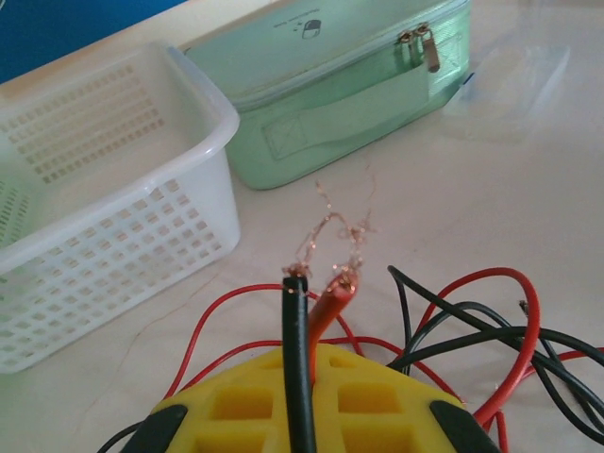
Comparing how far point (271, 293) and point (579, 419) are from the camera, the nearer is point (579, 419).
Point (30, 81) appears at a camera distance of 43.1 centimeters.
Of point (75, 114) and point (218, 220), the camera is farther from point (75, 114).
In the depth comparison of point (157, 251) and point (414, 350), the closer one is point (414, 350).
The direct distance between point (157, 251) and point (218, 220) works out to 4.4 centimeters.
